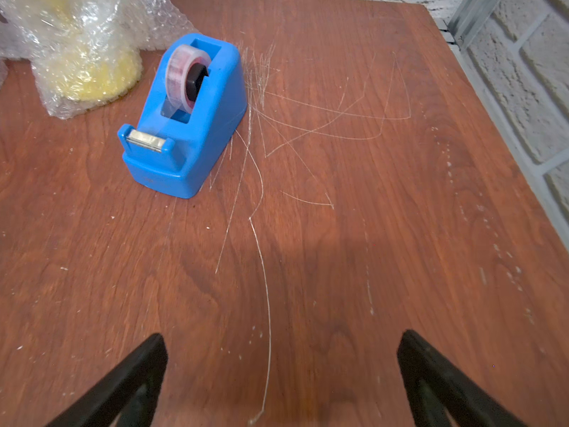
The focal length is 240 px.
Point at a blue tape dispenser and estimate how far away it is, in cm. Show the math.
Position in the image: (194, 107)
Opposite edges: (144, 185), (228, 43)
Apparent size = sqrt((228 - 144)^2 + (185 - 43)^2) = 165 px
Real size ≈ 11.8 cm
Depth = focal length * real size / apparent size = 240 * 11.8 / 165 = 17.2 cm
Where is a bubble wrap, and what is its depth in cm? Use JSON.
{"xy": [83, 39], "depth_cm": 17.6}
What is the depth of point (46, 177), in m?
0.177
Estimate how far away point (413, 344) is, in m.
0.082
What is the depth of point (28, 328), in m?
0.137
